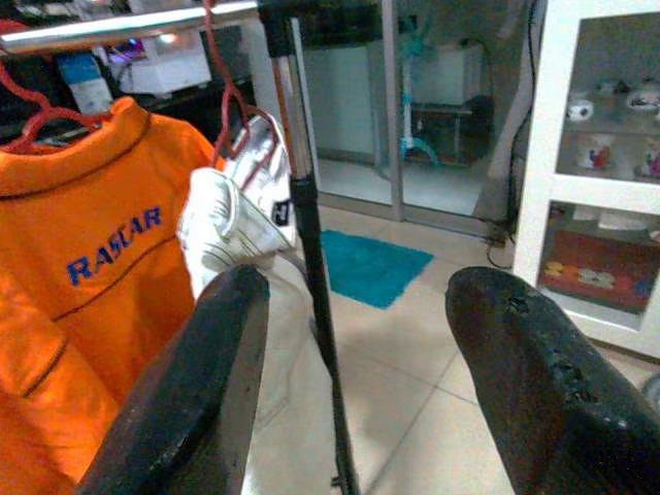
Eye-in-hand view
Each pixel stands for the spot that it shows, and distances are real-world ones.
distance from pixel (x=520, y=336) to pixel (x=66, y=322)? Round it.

Roughly 17 inches.

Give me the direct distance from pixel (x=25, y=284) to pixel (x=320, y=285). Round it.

Roughly 12 inches.

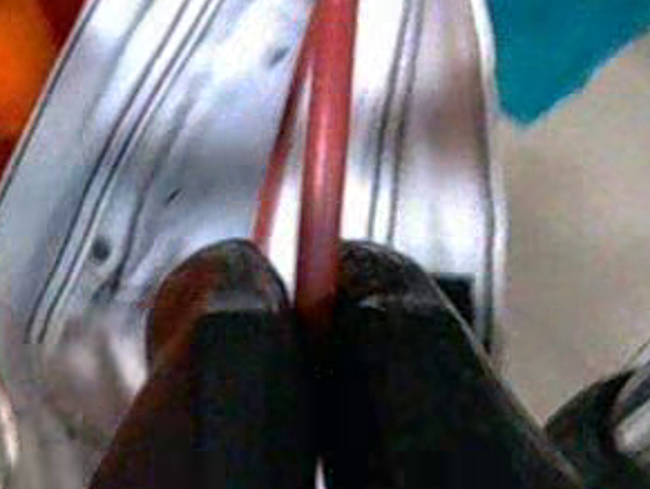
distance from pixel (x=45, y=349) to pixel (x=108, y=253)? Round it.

Roughly 1 inch.

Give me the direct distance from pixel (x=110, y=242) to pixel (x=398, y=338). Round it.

Roughly 4 inches.

